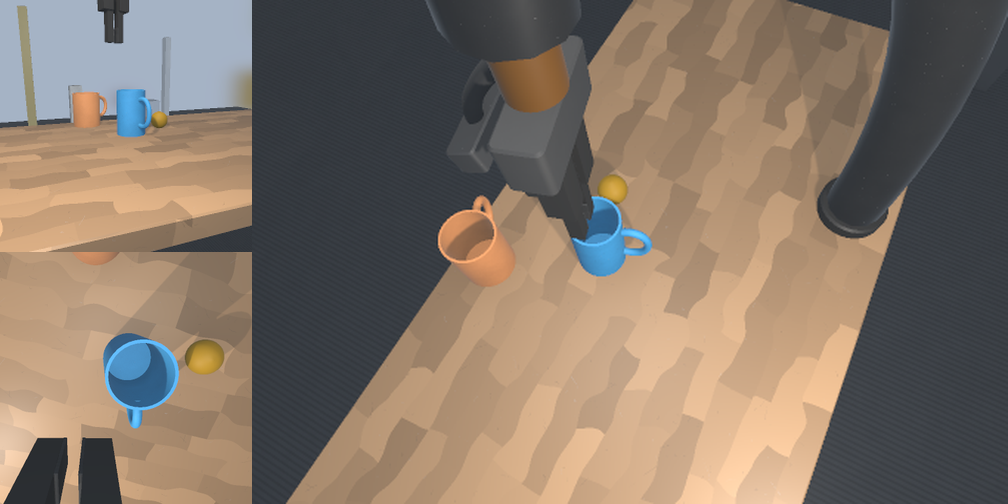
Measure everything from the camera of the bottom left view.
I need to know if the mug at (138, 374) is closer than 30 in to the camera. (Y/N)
Y
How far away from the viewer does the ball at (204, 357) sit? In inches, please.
Approx. 10.6 in
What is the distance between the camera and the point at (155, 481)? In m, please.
Approx. 0.355 m
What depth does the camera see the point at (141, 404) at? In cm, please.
Approx. 21.7 cm
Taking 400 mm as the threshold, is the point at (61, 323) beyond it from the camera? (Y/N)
N
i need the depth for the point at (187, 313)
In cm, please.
Approx. 29.6 cm
